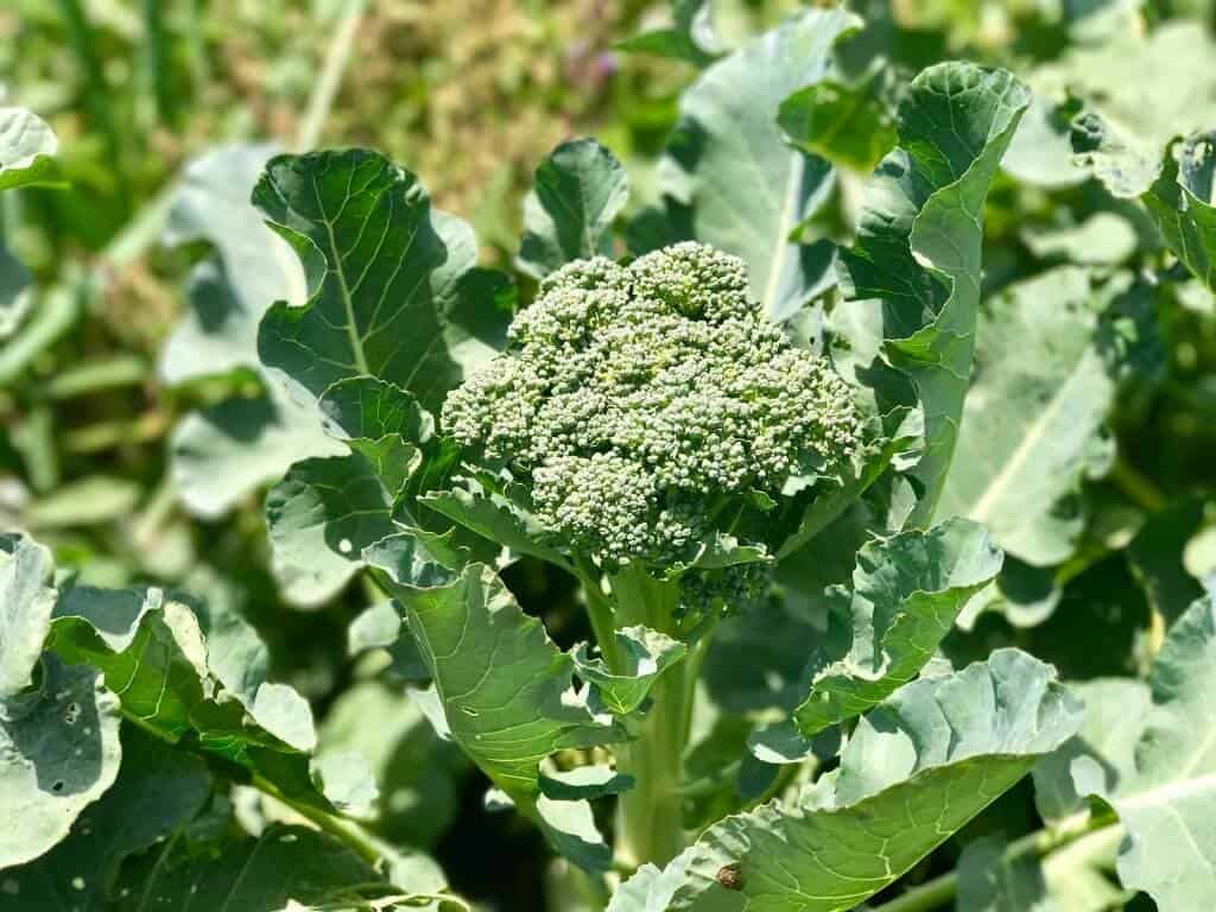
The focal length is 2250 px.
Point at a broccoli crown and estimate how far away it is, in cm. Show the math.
Pixel: (651, 403)
Edge pixels: (443, 413), (848, 396)
Size in pixels = sqrt((848 - 443)**2 + (413 - 396)**2) = 405 px
Actual size ~ 12.2 cm
Distance = focal length * actual size / size in pixels = 2250 * 12.2 / 405 = 67.8 cm
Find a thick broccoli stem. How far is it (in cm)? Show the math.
Pixel: (654, 732)
Edge pixels: (652, 576), (654, 863)
Size in pixels = sqrt((654 - 652)**2 + (863 - 576)**2) = 287 px
Actual size ~ 9.5 cm
Distance = focal length * actual size / size in pixels = 2250 * 9.5 / 287 = 74.5 cm
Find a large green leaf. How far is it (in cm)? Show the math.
Pixel: (932, 242)
Edge pixels: (914, 519), (951, 63)
Size in pixels = sqrt((951 - 914)**2 + (519 - 63)**2) = 457 px
Actual size ~ 14.1 cm
Distance = focal length * actual size / size in pixels = 2250 * 14.1 / 457 = 69.4 cm
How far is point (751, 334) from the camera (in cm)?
69.0
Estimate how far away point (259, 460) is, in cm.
88.8
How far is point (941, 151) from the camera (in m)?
0.692
